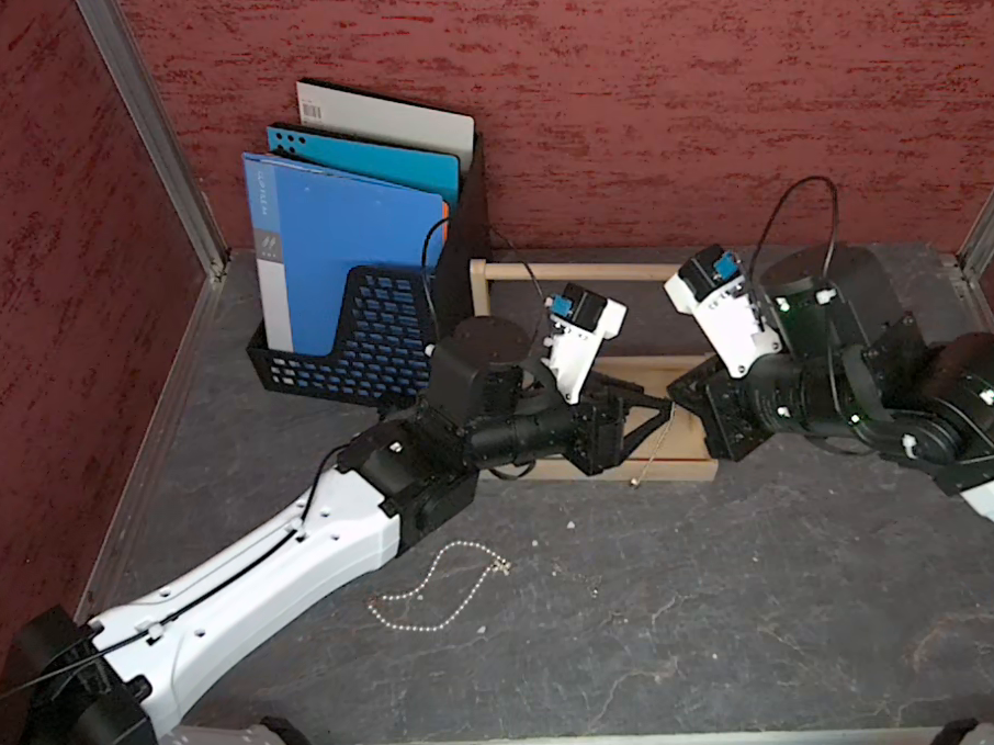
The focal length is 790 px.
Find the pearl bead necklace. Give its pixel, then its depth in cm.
(499, 565), 91.5 cm
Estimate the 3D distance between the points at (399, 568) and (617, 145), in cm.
62.5
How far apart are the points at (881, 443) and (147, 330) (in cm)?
97.4
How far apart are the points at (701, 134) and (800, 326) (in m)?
0.666
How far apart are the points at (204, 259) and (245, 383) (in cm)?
27.2
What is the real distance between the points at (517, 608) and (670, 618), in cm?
17.1
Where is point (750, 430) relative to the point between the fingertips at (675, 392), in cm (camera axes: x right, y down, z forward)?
4.2, 2.1, -9.1
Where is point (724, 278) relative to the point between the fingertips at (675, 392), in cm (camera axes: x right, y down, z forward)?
2.0, -8.9, -10.7
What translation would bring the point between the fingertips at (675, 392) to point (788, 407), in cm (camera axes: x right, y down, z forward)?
5.6, 0.0, -13.5
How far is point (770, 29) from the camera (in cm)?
97.6
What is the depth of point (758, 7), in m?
0.952
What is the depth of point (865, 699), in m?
0.833
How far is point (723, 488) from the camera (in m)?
0.984
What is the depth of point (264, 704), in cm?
82.0
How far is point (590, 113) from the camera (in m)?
1.064
